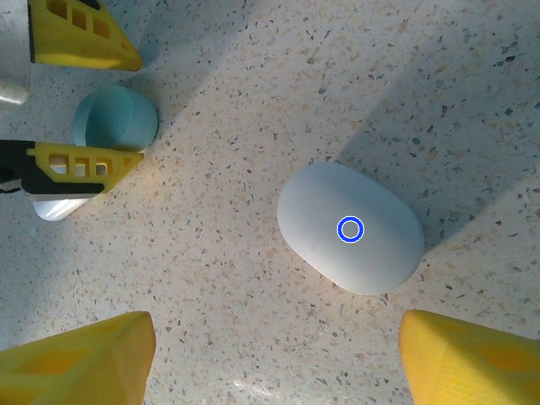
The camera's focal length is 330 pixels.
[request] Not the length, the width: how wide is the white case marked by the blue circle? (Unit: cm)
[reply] 4.0 centimetres
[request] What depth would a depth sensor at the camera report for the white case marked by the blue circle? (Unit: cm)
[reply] 12.2 centimetres
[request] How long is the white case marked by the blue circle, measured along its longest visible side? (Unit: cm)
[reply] 5.8 centimetres
